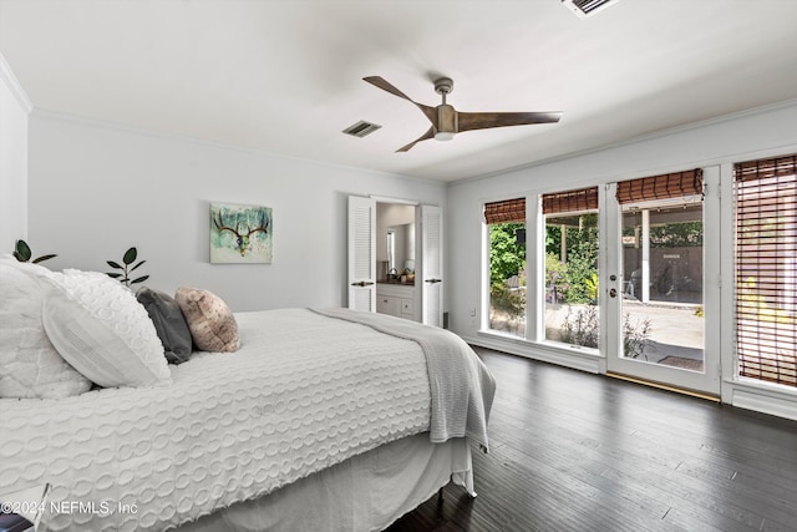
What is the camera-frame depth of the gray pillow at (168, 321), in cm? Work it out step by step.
Edge pixels: (146, 287), (183, 362)
True span parallel to the image plane ≈ 37.8 cm
Span in the image = √((183 − 146)² + (362 − 287)²) = 84 px
Focal length ≈ 360 px
Depth = focal length × true span ÷ span in the image = 360 × 37.8 ÷ 84 = 162.0 cm
